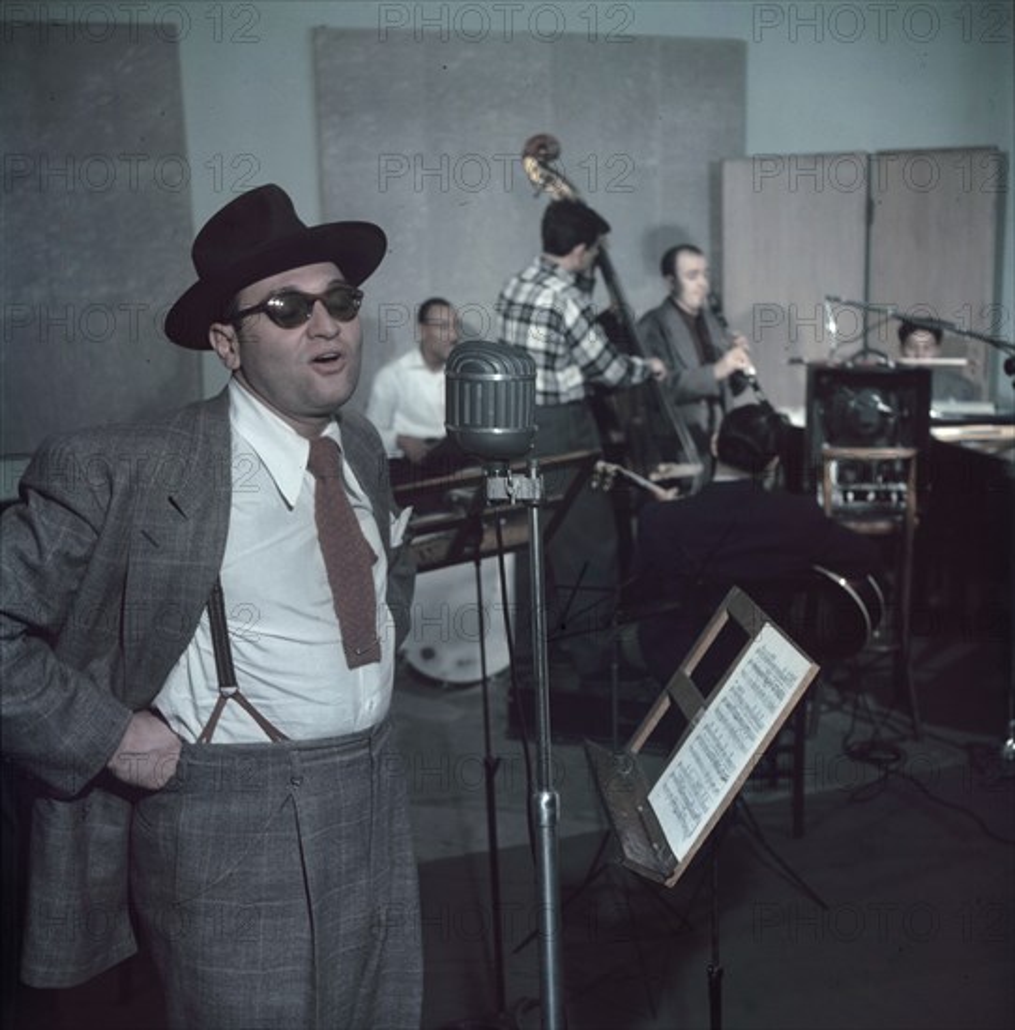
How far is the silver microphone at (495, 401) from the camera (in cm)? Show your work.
Edge pixels: (490, 341), (490, 463)
Physical size across the line of sight: about 17.5 cm
Size in pixels = 463 - 341 = 122 px
Focal length: about 1250 px
Depth = focal length * physical size / size in pixels = 1250 * 17.5 / 122 = 179.3 cm
